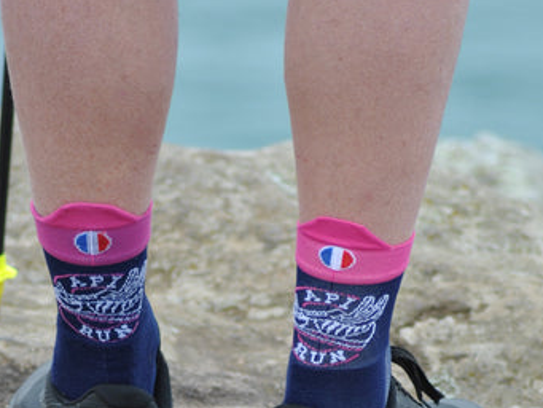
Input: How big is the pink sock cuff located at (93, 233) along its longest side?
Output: 3.0 inches
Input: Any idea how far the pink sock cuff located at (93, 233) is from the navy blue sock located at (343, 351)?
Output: 7.3 inches
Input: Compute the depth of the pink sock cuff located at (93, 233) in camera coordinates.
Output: 45.4 inches
